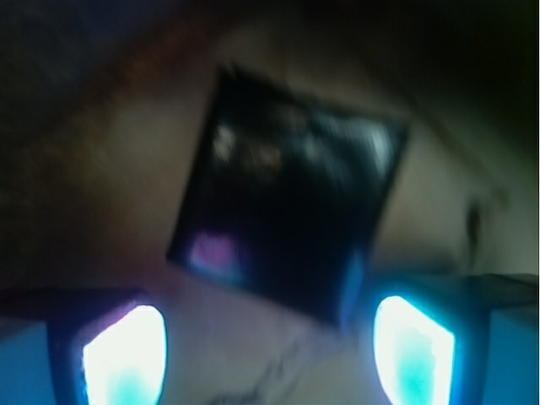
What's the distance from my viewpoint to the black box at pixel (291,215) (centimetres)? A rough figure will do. 8 centimetres
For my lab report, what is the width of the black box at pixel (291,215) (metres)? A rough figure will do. 0.06 metres
